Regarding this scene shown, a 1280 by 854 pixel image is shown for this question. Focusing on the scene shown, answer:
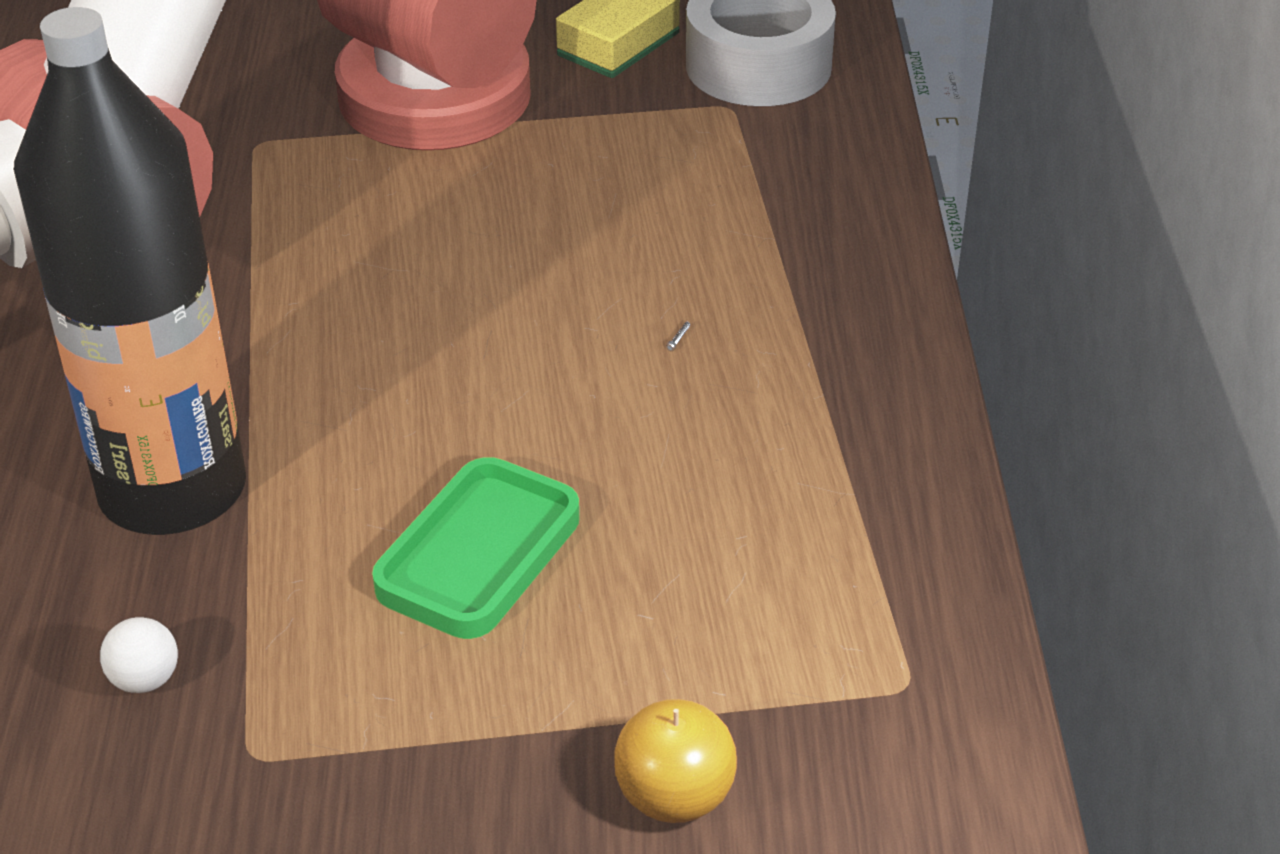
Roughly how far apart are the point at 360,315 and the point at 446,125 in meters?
0.194

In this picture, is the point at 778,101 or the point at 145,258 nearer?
the point at 145,258

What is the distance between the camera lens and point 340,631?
3.630ft

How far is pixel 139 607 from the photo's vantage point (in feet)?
3.675

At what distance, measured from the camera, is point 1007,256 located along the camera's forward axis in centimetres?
227.5

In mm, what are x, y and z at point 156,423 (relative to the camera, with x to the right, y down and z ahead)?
(-266, -2, 1107)

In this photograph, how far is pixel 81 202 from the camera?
100.7cm

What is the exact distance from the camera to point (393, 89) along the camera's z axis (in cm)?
145.0

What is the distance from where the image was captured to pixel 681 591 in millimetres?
1128

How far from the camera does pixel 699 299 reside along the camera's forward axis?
1324 millimetres

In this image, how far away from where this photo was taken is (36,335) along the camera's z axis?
1.298m

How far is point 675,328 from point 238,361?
0.280 meters

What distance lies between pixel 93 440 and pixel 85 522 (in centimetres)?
6.7

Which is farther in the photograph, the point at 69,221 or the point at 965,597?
the point at 965,597

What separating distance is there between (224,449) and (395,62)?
403mm

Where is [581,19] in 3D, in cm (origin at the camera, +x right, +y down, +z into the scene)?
(-4.4, -30.9, 152.4)

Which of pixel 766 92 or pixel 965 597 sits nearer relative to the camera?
pixel 965 597
